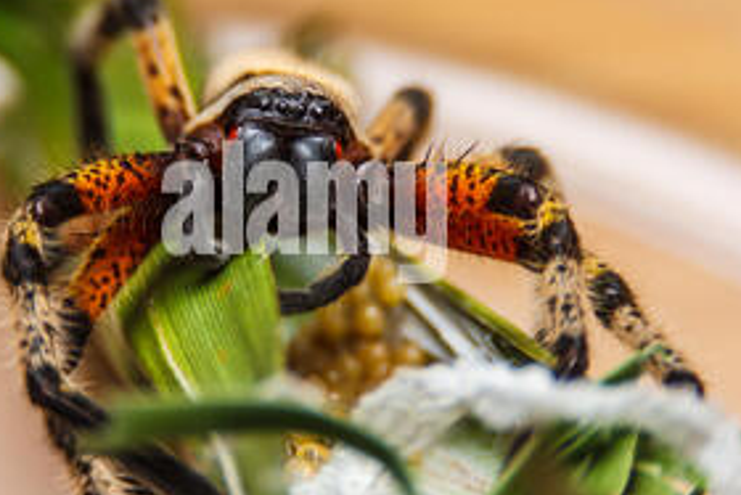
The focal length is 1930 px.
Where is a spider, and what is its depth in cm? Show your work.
Location: (268, 131)
Edges: (14, 295), (559, 194)
Size in pixels = √((559 − 14)² + (295 − 194)²) = 554 px
Actual size ≈ 3.4 cm
Distance = focal length × actual size ÷ size in pixels = 1930 × 3.4 ÷ 554 = 11.8 cm
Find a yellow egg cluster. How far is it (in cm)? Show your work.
Location: (350, 353)
Edges: (292, 467), (392, 263)
Size in pixels = √((392 − 292)² + (467 − 263)²) = 227 px
Actual size ≈ 1.4 cm
Distance = focal length × actual size ÷ size in pixels = 1930 × 1.4 ÷ 227 = 11.9 cm
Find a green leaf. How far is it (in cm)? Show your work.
Location: (239, 422)
Edges: (83, 438), (398, 453)
Size in pixels = √((398 − 83)² + (453 − 438)²) = 315 px
Actual size ≈ 1.5 cm
Distance = focal length × actual size ÷ size in pixels = 1930 × 1.5 ÷ 315 = 9.2 cm
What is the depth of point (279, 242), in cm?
11.5
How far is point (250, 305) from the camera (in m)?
0.11
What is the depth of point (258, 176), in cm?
11.6
